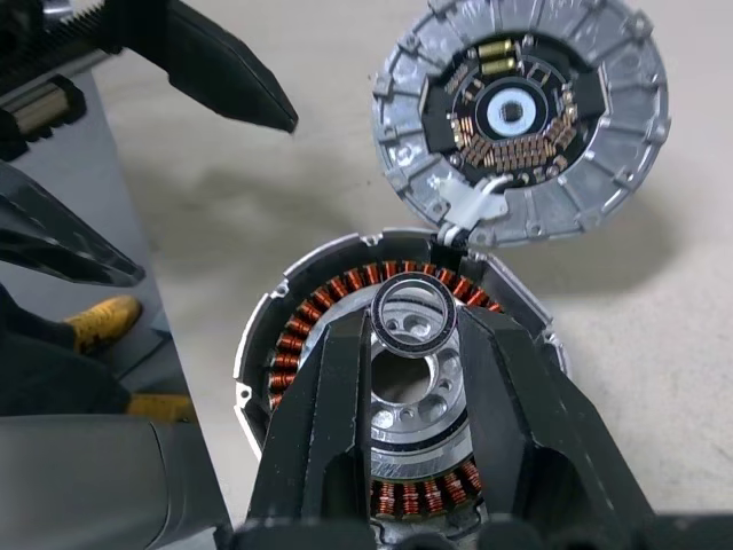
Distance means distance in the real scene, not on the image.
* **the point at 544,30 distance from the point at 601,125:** 4 cm.
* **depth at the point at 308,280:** 14 cm.
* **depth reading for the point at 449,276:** 14 cm.
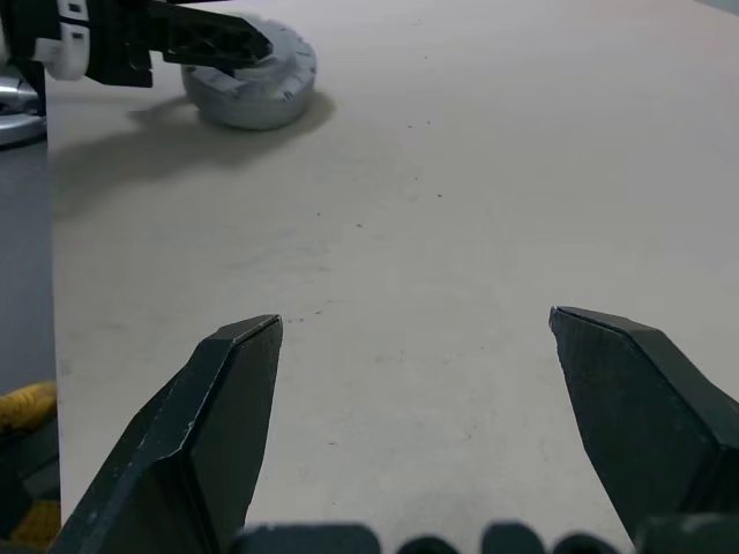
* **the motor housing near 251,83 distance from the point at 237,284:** 15 cm.
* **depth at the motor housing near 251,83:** 29 cm.
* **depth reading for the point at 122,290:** 21 cm.
